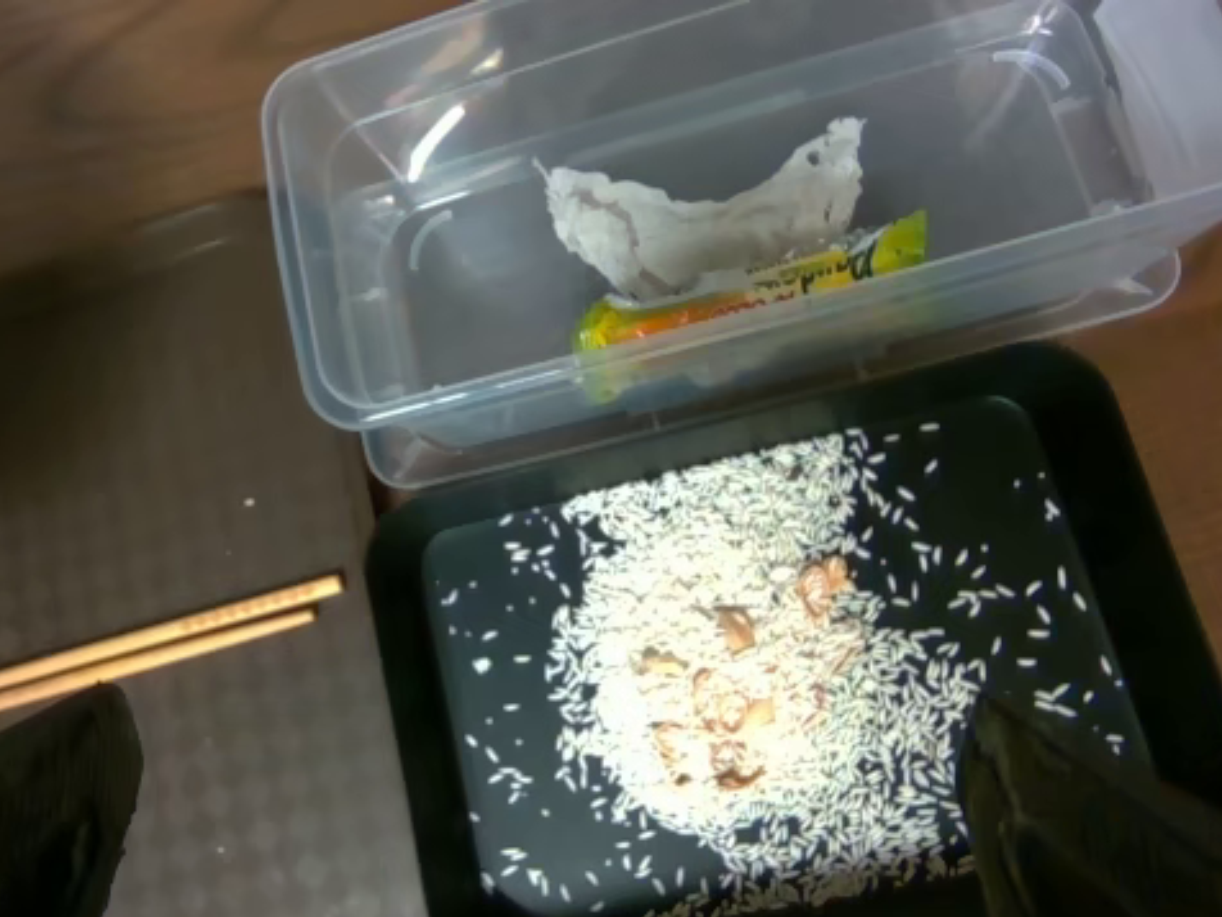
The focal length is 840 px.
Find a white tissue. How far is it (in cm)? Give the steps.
Location: (650, 240)
Opposite edges: (562, 241), (860, 189)
Apparent size = sqrt((860 - 562)^2 + (241 - 189)^2) = 303 px
True size ≈ 11.8 cm
Depth = focal length * true size / apparent size = 840 * 11.8 / 303 = 32.7 cm
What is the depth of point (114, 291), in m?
0.396
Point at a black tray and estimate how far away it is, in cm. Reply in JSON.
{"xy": [1033, 386], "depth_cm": 31.1}
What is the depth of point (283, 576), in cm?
35.7
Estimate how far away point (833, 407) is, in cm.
32.2
